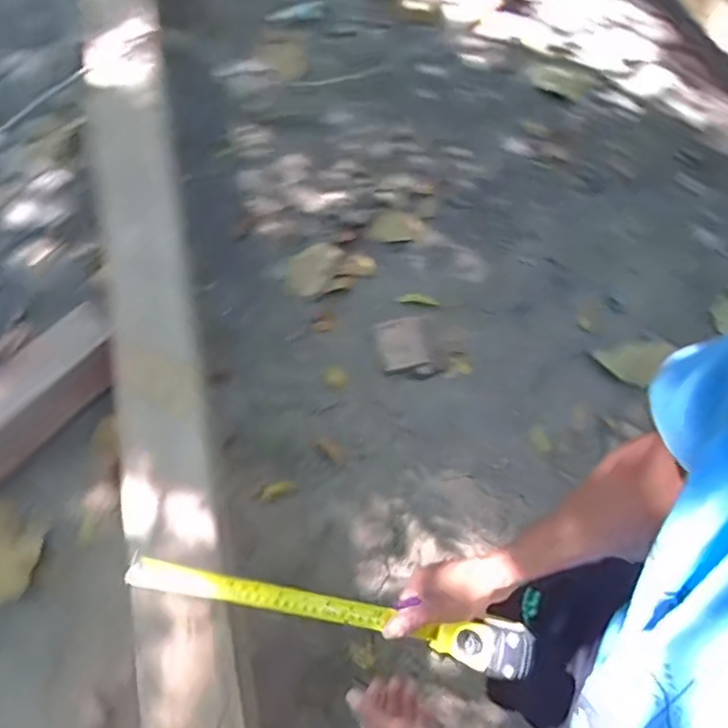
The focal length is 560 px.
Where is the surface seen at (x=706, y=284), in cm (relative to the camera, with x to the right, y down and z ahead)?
(103.3, -24.0, 170.1)

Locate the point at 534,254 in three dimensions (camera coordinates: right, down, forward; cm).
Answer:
(53.9, -34.4, 178.2)

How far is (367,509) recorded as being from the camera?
1439 millimetres

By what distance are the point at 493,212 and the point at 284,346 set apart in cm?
83.4

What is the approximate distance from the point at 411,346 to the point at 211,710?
997 mm

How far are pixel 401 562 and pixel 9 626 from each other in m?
0.92

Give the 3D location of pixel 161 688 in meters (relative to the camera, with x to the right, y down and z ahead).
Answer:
(-0.347, 0.556, 0.966)

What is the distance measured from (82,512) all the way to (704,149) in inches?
88.08

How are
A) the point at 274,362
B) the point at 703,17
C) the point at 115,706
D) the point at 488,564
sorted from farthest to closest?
the point at 703,17 → the point at 274,362 → the point at 115,706 → the point at 488,564

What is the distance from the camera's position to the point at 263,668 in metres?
1.21

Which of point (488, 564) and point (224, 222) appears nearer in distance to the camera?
point (488, 564)

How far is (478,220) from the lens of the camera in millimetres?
1862

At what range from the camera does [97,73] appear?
5.893 feet

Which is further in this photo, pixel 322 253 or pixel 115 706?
pixel 322 253

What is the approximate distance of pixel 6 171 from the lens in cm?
203.7

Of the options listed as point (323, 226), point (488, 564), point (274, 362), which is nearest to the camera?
point (488, 564)

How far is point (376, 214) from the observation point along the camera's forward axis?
6.106ft

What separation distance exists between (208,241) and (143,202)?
0.892 ft

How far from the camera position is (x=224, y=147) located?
2.08 meters

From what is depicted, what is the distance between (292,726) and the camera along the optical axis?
3.852 feet

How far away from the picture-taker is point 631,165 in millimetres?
1966

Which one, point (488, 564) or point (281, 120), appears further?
point (281, 120)

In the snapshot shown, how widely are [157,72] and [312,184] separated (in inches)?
23.44
